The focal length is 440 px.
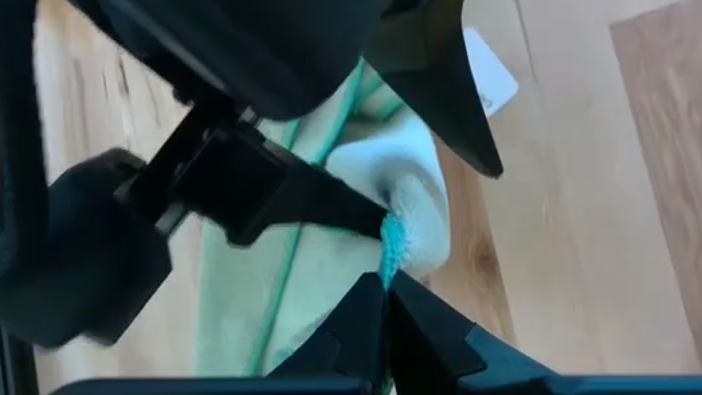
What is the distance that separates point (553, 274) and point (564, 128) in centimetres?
8.5

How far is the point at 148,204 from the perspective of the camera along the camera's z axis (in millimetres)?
110

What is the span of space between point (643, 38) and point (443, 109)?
0.176m

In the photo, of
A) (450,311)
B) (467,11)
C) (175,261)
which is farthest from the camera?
(175,261)

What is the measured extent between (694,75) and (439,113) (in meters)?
0.181

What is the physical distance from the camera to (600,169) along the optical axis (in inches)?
9.80

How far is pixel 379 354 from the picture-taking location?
0.227 ft

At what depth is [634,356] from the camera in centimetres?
23.8

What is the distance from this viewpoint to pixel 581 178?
9.90 inches

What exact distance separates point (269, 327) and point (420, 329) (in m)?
0.210

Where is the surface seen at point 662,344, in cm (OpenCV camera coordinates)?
(16.9, 8.0, 23.4)

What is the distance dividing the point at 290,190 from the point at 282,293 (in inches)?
6.29

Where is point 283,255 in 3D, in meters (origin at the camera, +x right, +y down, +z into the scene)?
(-0.041, 0.036, 0.262)

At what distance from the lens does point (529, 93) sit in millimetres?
263

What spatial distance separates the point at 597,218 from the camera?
0.813 ft

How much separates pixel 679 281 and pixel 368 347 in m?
0.243

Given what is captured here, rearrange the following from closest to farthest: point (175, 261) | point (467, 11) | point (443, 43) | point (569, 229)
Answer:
1. point (443, 43)
2. point (569, 229)
3. point (467, 11)
4. point (175, 261)

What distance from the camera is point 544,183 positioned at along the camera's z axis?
257 mm

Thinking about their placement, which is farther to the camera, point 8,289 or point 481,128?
point 481,128

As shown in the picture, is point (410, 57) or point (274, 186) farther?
point (410, 57)

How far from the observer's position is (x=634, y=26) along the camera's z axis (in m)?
0.248

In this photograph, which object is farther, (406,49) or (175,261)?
(175,261)

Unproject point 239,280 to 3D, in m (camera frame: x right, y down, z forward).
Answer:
(-0.070, 0.052, 0.271)
